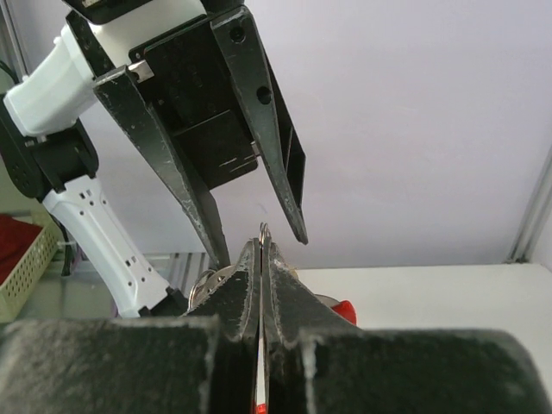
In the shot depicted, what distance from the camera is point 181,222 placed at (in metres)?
0.813

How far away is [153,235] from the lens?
826 mm

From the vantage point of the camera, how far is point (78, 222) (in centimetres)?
45.8

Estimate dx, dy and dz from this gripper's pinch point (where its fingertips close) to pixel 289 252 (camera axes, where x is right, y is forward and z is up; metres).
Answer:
(0.036, 0.716, -0.088)

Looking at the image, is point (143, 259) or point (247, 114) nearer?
point (247, 114)

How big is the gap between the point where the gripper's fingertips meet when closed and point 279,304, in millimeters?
66

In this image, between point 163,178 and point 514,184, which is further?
point 514,184

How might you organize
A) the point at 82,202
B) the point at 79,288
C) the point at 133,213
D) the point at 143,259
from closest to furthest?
the point at 82,202, the point at 143,259, the point at 79,288, the point at 133,213

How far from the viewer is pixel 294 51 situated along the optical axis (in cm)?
65.5

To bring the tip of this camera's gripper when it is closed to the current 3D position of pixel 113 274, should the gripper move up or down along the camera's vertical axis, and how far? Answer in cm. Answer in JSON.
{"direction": "down", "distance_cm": 7.1}

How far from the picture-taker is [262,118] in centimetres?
19.8

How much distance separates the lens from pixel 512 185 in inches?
32.18

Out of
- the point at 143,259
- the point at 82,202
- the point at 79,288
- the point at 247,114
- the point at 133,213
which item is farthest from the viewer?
the point at 133,213

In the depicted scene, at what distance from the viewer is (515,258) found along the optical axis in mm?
902

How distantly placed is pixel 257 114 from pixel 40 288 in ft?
2.427

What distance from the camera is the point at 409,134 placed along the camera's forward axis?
74.6 centimetres

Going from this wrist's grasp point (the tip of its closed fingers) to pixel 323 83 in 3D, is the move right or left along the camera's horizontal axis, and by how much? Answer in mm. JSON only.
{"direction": "right", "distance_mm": 93}

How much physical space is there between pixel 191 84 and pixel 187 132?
0.029 m

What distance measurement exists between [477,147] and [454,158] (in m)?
0.049

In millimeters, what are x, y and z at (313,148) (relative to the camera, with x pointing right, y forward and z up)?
(74, 747, 116)

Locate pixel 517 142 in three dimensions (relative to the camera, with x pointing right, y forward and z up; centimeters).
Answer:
(49.3, 76.9, 13.2)

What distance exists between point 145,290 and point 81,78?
27.3 centimetres

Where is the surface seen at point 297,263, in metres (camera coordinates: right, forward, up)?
(0.049, 0.883, -0.133)

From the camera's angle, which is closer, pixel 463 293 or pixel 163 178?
pixel 163 178

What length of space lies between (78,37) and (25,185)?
0.776 feet

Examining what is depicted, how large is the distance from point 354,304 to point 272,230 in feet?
0.784

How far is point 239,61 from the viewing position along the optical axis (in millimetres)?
191
